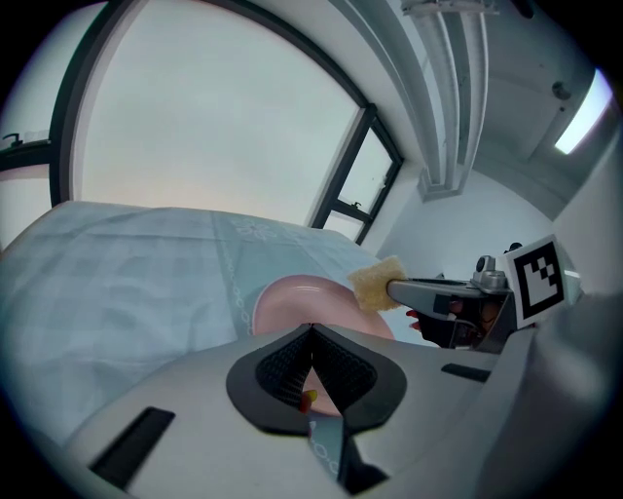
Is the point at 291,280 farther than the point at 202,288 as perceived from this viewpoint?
Yes

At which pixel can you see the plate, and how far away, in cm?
[293, 305], 25.2 cm

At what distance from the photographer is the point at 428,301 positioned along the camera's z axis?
12.2cm

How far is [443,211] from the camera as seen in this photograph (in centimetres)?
184.0

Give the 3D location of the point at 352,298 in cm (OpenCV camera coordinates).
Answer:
(9.4, 10.7, 31.5)

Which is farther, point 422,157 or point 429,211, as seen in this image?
point 429,211

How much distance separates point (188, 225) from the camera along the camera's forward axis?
330 millimetres

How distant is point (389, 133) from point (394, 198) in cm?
74.6

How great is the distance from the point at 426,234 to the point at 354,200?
5.112ft

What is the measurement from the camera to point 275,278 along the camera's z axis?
311 mm

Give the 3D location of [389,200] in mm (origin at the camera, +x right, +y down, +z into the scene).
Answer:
(969, -624, 1630)

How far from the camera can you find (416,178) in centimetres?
140.9

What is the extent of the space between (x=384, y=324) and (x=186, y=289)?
36.0 centimetres

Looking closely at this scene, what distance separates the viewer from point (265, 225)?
55.7cm

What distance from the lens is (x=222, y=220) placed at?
0.442m

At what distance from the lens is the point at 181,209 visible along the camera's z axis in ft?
1.267

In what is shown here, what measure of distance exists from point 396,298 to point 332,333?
4.35 inches

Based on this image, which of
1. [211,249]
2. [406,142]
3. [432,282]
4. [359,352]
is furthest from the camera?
[406,142]
